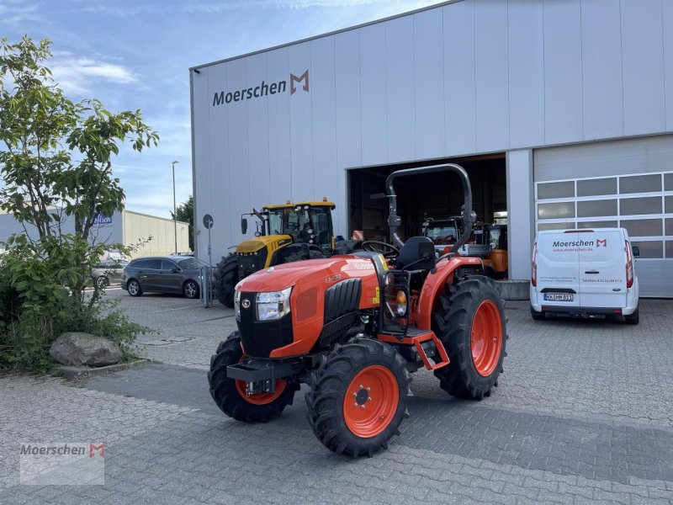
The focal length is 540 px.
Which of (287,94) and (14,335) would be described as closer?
(14,335)

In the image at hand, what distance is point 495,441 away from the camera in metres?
4.31

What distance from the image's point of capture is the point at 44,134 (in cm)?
751

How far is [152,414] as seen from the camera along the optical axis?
527cm

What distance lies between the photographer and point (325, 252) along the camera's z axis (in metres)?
13.8

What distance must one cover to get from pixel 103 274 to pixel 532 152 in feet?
37.5

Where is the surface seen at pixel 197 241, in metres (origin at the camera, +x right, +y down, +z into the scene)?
(-5.25, -0.40, 20.39)

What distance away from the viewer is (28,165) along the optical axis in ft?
23.8

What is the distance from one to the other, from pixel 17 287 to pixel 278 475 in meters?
4.77

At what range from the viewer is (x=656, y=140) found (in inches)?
526

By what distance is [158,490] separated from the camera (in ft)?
11.9

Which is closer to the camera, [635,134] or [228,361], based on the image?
[228,361]

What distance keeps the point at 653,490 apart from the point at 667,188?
12.1 m

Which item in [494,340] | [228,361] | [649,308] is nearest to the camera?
[228,361]

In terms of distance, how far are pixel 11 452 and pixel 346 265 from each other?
3111mm

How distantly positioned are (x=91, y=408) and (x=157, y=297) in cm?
1393

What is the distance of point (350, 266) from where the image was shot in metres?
4.53

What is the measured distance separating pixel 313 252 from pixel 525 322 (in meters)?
4.72

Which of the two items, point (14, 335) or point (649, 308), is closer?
point (14, 335)

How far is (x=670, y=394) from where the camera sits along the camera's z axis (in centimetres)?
557

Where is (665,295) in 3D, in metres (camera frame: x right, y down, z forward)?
(8.23, 1.06, 13.55)

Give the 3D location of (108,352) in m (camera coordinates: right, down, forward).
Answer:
(-2.96, 1.30, 7.04)

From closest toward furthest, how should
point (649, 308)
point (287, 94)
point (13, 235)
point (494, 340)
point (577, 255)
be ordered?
point (494, 340) < point (13, 235) < point (577, 255) < point (649, 308) < point (287, 94)
